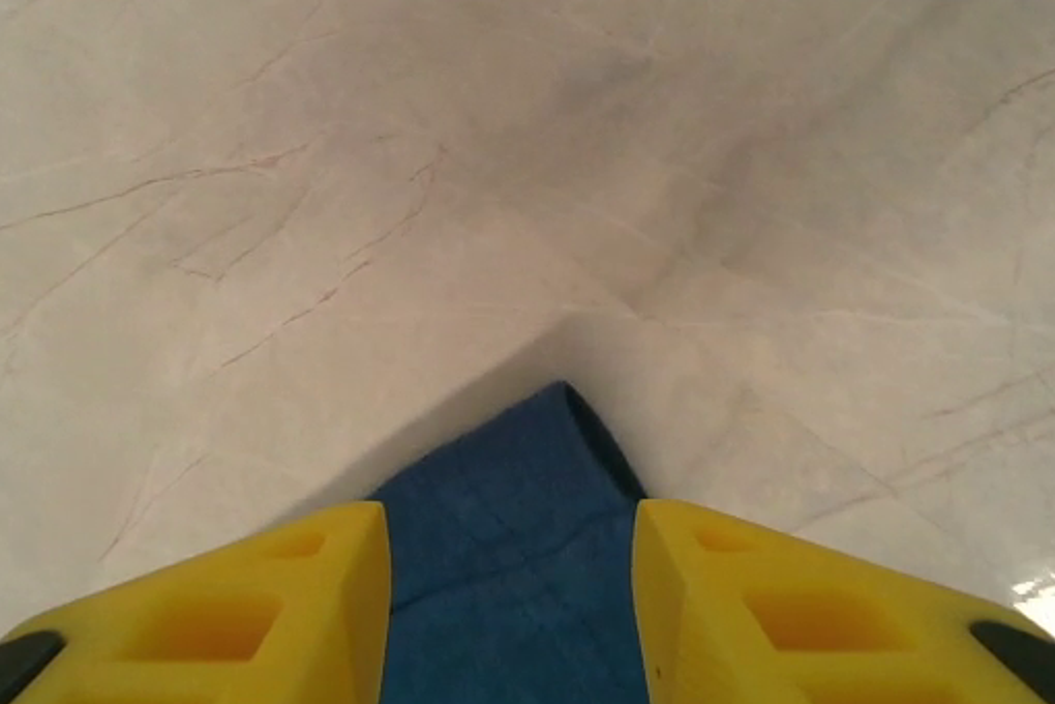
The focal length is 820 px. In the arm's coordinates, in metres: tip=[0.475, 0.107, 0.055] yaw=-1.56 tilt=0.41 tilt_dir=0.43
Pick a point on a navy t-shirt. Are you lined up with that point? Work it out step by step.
Navy t-shirt: pixel (516, 638)
Where the gripper would land: (546, 440)
Error right in the image: about -0.005 m
Error up in the image: about -0.034 m
Image right, in the arm's axes = (cos(yaw), sin(yaw)) = (cos(-1.56), sin(-1.56)) = (0.011, -1.000)
Image up, in the arm's axes = (-sin(yaw), cos(yaw)) = (1.000, 0.011)
Move = error right * image right + error up * image up = -0.005 * (0.011, -1.000) + (-0.034) * (1.000, 0.011) = (-0.034, 0.005) m
New position = tip + move = (0.475, 0.107) + (-0.034, 0.005) = (0.441, 0.112) m
Length of the move = sqrt((-0.034)^2 + 0.005^2) = 0.034 m
Lined up (within 0.02 m)? 0.034 >= 0.02, so no
